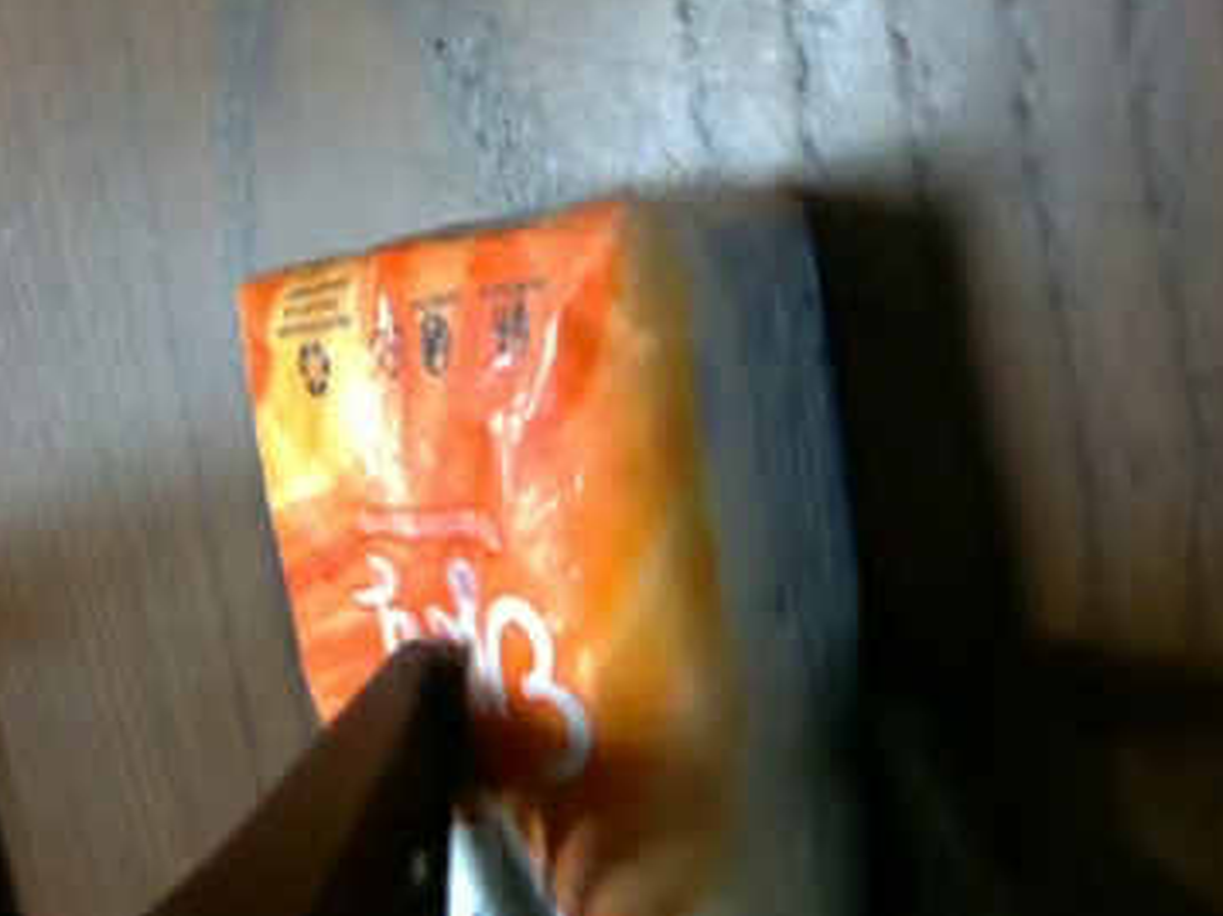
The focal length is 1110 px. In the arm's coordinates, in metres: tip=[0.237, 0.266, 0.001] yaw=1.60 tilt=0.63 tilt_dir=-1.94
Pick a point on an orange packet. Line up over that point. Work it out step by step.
Orange packet: pixel (520, 497)
Spot straight below the gripper: (626, 727)
Error right in the picture ≈ 0.003 m
Error up in the picture ≈ 0.026 m
Picture right, in the arm's axes = (cos(yaw), sin(yaw)) = (cos(1.60), sin(1.60)) = (-0.029, 1.000)
Picture up, in the arm's axes = (-sin(yaw), cos(yaw)) = (-1.000, -0.029)
Move = error right × picture right + error up × picture up = 0.003 × (-0.029, 1.000) + 0.026 × (-1.000, -0.029) = (-0.026, 0.002) m
Goal = tip + move = (0.237, 0.266) + (-0.026, 0.002) = (0.211, 0.268) m
Distance to move = √((-0.026)² + 0.002²) = 0.026 m
Lined up before the move (within 0.02 m)? 0.026 ≥ 0.02, so no
